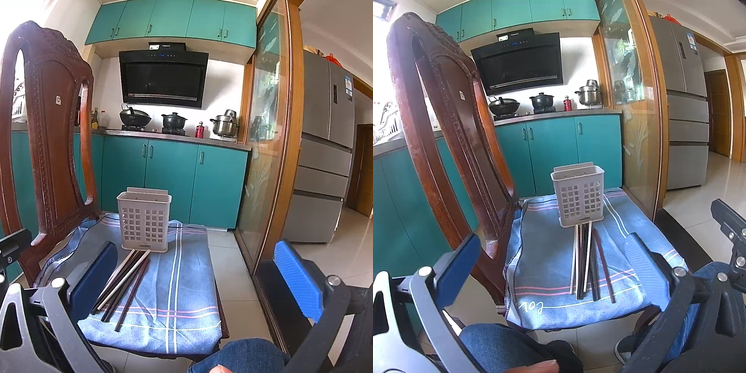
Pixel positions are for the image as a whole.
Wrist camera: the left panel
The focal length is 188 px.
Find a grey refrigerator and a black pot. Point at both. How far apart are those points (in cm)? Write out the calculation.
Grey refrigerator: pixel (325, 149), depth: about 135.4 cm
Black pot: pixel (174, 120), depth: about 166.9 cm
Offset in the image plane: about 137.7 cm
Depth offset = 166.9 - 135.4 = 31.5 cm
Total distance = sqrt(offset in the image plane^2 + depth offset^2) = sqrt(137.7^2 + 31.5^2) = 141.3 cm
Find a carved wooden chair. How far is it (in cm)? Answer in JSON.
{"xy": [44, 136], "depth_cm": 31.4}
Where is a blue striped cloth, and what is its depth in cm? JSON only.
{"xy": [182, 283], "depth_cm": 37.8}
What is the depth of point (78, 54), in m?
0.387
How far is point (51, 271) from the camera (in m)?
0.297
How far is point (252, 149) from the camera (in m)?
1.514
